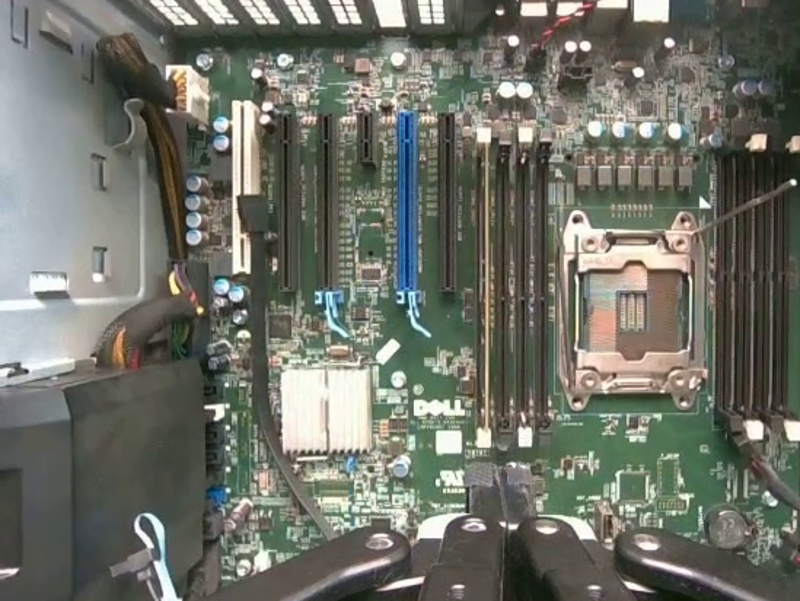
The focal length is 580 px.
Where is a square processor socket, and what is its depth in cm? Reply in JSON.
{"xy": [633, 286], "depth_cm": 29.5}
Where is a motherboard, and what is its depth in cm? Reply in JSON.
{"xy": [500, 279], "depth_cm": 29.5}
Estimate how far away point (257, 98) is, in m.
0.295
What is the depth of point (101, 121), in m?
0.239
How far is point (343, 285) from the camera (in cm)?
29.8
